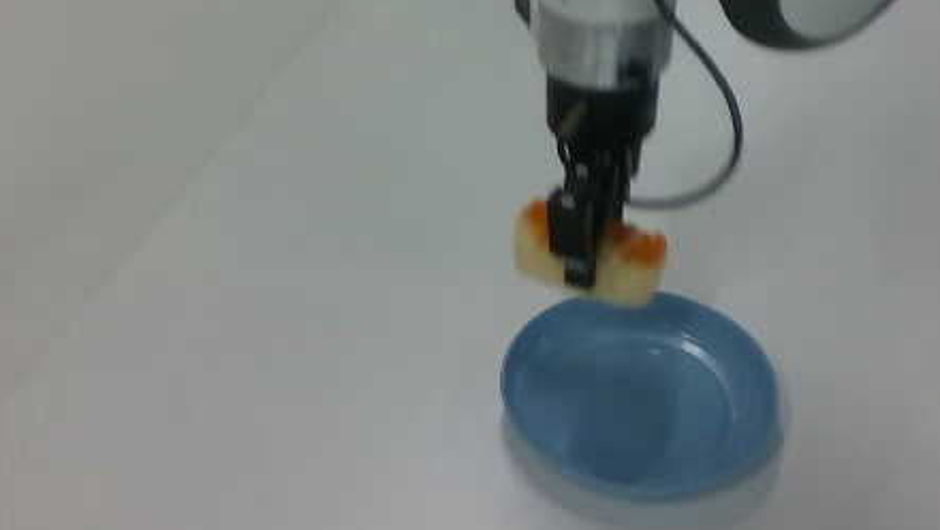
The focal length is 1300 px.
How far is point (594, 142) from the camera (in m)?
0.84
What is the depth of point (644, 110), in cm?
84.0
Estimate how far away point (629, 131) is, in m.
0.84
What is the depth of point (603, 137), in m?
0.84
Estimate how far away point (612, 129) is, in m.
0.84
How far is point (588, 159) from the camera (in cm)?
85.2
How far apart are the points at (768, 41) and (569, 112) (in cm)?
15.3
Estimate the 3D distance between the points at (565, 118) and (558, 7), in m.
0.08
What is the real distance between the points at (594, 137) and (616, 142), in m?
0.01
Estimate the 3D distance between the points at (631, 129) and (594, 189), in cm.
4.9
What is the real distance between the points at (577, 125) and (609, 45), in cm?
6.9
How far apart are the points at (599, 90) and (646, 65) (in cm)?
5.3
